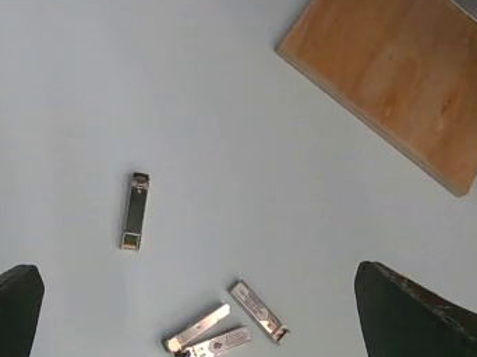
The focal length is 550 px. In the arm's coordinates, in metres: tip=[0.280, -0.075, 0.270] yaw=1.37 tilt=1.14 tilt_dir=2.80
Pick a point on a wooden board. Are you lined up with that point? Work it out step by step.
Wooden board: at (395, 52)
Going straight down, the gripper lands at: (100, 317)
Error right in the picture ≈ 0.261 m
Error up in the picture ≈ 0.242 m
Picture right, in the arm's axes = (cos(yaw), sin(yaw)) = (cos(1.37), sin(1.37)) = (0.199, 0.980)
Picture up, in the arm's axes = (-sin(yaw), cos(yaw)) = (-0.980, 0.199)
Move = error right · picture right + error up · picture up = 0.261 · (0.199, 0.980) + 0.242 · (-0.980, 0.199) = (-0.185, 0.304) m
Target = tip + move = (0.280, -0.075) + (-0.185, 0.304) = (0.095, 0.229) m
Length of the move = √((-0.185)² + 0.304²) = 0.356 m
Lined up (within 0.02 m)? 0.356 ≥ 0.02, so no
